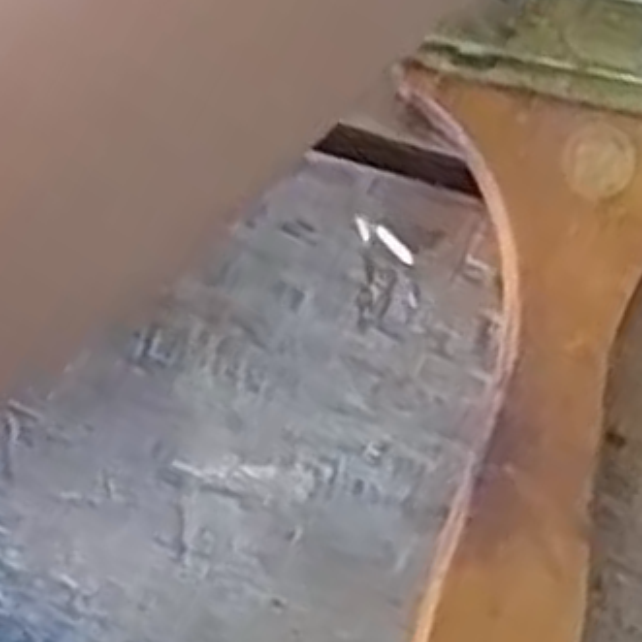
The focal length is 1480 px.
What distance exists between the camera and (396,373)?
0.261 m

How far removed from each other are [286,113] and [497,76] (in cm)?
7.4

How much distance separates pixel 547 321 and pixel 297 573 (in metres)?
0.061

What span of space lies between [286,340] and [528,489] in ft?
0.168

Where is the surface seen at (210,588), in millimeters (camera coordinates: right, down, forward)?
(-19, 46, 259)

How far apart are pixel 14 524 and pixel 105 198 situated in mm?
93

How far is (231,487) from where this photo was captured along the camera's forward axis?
261 mm

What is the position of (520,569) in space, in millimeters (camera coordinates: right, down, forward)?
(33, 41, 244)

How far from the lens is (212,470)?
261 mm

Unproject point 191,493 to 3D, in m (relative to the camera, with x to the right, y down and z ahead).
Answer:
(-0.022, 0.030, 0.261)

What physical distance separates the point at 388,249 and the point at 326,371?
2.4 centimetres

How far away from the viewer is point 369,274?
26.4 cm

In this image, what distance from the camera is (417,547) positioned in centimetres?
25.7

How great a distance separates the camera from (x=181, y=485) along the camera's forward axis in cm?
26.1

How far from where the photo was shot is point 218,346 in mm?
264

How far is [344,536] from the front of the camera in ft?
0.847

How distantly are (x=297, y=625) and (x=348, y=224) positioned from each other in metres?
0.070

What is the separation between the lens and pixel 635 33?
0.829ft
